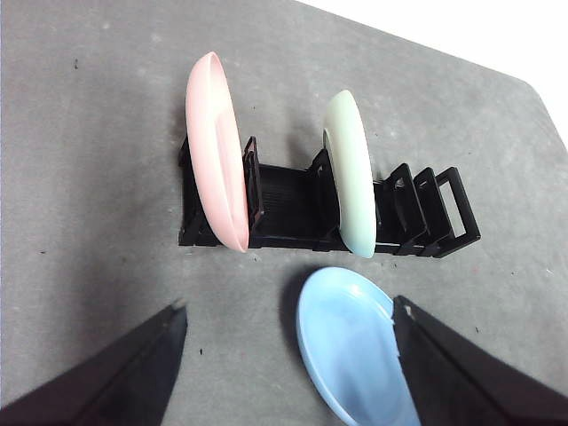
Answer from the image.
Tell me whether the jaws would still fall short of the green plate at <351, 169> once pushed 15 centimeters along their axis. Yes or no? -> Yes
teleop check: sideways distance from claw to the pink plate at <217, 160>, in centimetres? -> Left: 5.9 centimeters
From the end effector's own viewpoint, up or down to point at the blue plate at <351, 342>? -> Down
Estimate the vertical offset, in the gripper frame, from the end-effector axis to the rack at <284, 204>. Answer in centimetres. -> Down: 10.3 centimeters
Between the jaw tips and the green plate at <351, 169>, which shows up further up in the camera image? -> The green plate at <351, 169>
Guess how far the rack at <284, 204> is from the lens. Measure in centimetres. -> Approx. 53.0 centimeters
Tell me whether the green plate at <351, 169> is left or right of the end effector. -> Right
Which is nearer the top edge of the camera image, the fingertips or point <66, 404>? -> The fingertips
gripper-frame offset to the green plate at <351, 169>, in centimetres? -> Right: 5.7 centimeters, down: 2.5 centimeters and forward: 27.5 centimeters
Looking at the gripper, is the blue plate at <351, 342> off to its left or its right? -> Right
